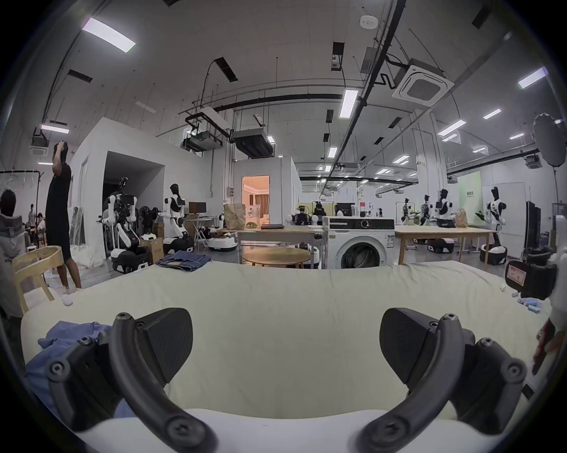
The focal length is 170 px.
The spot at <426, 198> sits 13.0 ft from the camera.
The actual distance between the spot at <140, 194> and the spot at <305, 217> is close to 16.9 ft.
The estimated depth of the spot at <140, 194> from the camera is 13.1 ft.
The camera sees the spot at <305, 217> at a depth of 8.9 ft.
